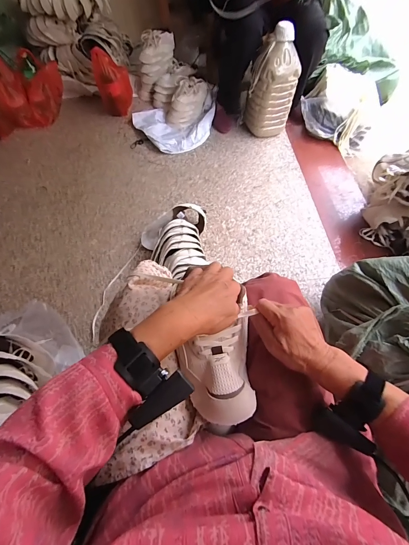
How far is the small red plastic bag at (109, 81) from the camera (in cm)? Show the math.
Edges: (97, 46), (115, 116)
Physical size ≈ 34.3 cm
Apparent size = sqrt((115 - 97)^2 + (116 - 46)^2) = 72 px
Focal length ≈ 280 px
Distance from the camera = focal length * physical size / apparent size = 280 * 34.3 / 72 = 133.4 cm
